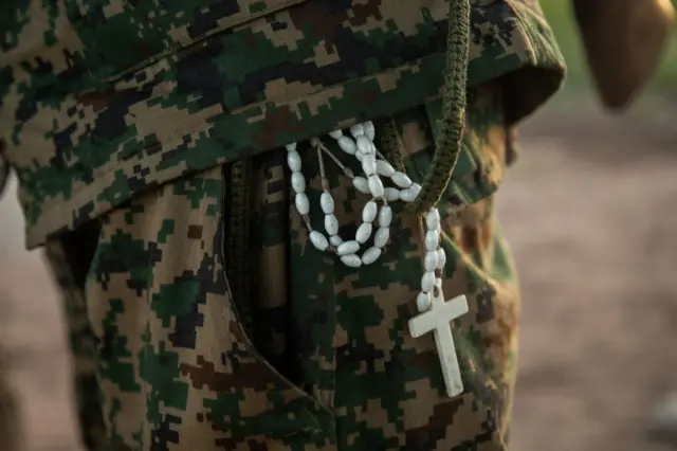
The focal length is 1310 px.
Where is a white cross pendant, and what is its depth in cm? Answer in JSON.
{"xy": [442, 335], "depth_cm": 49.2}
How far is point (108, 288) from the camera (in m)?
0.507
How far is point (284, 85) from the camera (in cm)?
47.3
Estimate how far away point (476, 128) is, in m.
0.515
